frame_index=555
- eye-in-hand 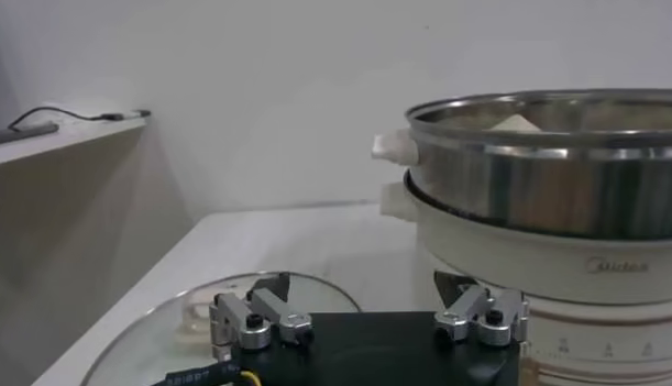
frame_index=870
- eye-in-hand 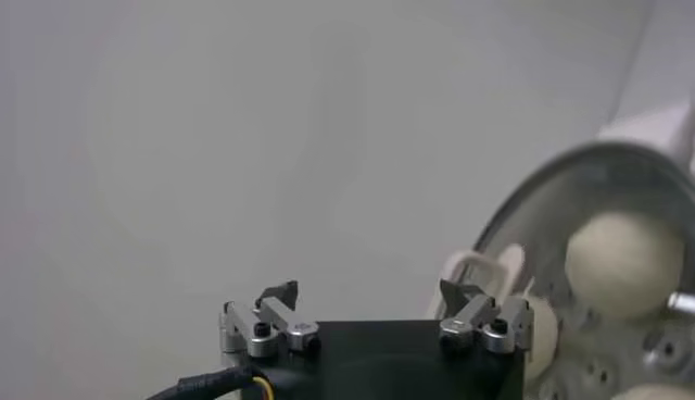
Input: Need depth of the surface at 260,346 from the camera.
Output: ~14.9 centimetres
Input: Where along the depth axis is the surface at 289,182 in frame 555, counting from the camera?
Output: ~75.0 centimetres
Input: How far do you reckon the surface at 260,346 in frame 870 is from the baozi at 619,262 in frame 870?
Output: ~23.8 centimetres
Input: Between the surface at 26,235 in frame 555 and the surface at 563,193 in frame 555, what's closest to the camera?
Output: The surface at 563,193 in frame 555
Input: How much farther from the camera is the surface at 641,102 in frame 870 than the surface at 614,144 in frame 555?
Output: 33.1 centimetres
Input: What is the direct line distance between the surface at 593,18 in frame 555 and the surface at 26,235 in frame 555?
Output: ~122.5 centimetres
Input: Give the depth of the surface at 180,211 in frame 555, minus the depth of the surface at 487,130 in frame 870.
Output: 19.5 centimetres
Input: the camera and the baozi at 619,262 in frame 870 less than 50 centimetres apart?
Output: Yes
